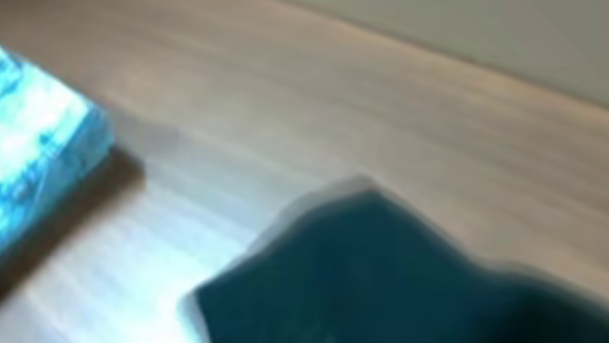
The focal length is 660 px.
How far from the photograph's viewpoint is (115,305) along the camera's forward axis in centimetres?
46.7

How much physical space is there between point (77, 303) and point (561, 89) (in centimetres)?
40.4

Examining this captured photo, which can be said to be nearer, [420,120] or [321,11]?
[420,120]

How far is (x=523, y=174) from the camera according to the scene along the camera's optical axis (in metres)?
0.476

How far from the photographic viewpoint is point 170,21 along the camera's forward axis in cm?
70.0

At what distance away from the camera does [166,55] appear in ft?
2.160

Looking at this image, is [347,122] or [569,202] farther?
[347,122]

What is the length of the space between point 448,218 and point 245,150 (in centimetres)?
18.2

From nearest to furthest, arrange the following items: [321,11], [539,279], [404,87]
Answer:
1. [539,279]
2. [404,87]
3. [321,11]

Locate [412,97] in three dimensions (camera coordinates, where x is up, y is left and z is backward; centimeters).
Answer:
(6.2, -9.2, -55.1)

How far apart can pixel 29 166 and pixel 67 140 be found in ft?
0.109

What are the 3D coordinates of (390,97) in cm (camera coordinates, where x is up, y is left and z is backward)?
(6.3, -7.4, -55.7)

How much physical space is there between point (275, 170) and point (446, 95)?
0.157 m

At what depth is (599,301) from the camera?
15.70 inches

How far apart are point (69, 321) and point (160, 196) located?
0.118 m

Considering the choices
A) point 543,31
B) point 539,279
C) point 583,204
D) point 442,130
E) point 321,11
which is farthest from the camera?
point 321,11

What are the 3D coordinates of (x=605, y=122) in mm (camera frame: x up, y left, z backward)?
(38, -233, -493)

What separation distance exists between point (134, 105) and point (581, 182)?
0.395m

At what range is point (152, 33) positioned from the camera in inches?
27.21

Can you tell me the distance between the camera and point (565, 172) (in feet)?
1.538

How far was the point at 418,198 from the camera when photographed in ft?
1.573

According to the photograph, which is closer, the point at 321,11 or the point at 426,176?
the point at 426,176

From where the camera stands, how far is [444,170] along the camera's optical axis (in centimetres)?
49.2
